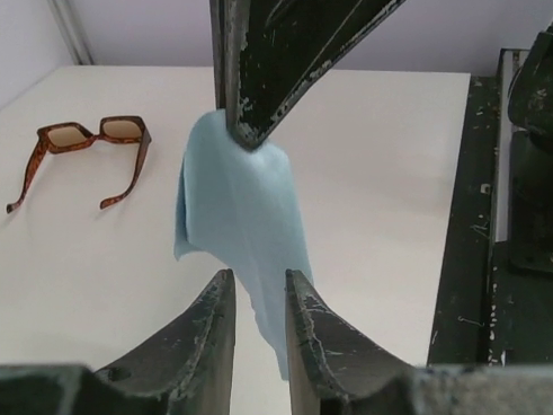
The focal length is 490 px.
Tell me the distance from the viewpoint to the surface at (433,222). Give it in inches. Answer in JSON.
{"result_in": 17.6}
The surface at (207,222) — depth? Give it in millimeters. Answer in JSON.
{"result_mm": 173}
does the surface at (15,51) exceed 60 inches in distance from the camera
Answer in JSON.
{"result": false}
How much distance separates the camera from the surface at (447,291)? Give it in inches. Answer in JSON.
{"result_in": 15.8}
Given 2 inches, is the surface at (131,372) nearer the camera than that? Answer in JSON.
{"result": false}
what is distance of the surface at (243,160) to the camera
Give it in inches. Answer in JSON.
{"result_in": 6.1}
